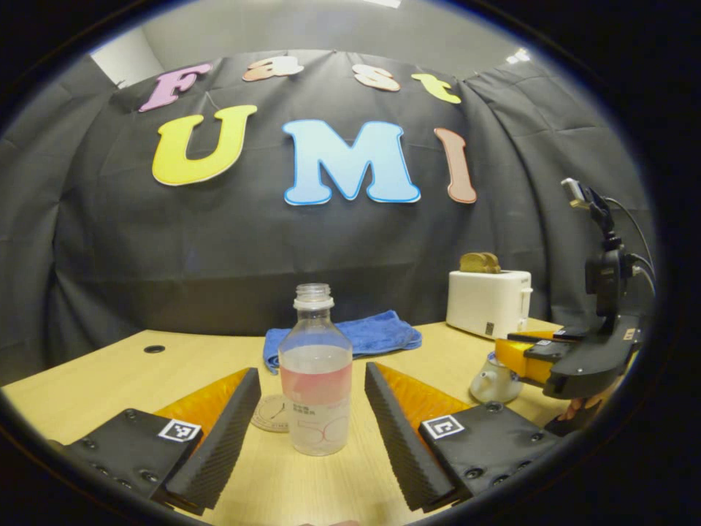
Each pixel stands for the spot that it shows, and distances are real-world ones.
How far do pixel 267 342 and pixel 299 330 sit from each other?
1.280 ft

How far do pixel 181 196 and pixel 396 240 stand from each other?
24.40 inches

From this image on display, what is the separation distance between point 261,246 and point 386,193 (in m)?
0.37

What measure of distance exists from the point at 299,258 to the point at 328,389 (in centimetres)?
45.3

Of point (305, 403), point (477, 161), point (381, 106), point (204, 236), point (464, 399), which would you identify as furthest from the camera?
point (477, 161)

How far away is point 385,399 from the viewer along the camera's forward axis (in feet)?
0.33

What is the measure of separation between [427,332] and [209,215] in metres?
0.70

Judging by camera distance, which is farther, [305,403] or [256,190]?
[256,190]

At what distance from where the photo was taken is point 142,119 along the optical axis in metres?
0.44

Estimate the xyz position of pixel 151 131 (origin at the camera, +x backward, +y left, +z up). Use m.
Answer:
(-0.459, 0.653, 0.547)

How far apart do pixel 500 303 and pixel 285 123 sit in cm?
77.9

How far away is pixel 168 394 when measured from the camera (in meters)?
0.24

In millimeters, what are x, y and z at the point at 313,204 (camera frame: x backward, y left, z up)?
(-579, 91, 170)

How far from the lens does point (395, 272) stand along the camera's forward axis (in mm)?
635

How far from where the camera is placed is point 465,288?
0.56 meters

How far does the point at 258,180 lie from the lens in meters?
0.55

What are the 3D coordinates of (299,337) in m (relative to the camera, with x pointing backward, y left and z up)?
(-0.171, 0.039, -0.066)

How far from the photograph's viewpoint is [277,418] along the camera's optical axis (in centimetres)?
23.7

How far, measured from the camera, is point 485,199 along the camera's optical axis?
0.72 metres

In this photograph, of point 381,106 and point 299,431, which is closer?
point 299,431

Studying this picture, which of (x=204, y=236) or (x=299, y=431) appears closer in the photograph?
(x=299, y=431)

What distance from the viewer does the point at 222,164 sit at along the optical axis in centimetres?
52.2

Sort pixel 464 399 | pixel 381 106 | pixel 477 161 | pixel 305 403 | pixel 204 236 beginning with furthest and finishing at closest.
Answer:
pixel 477 161 > pixel 381 106 > pixel 204 236 > pixel 464 399 > pixel 305 403
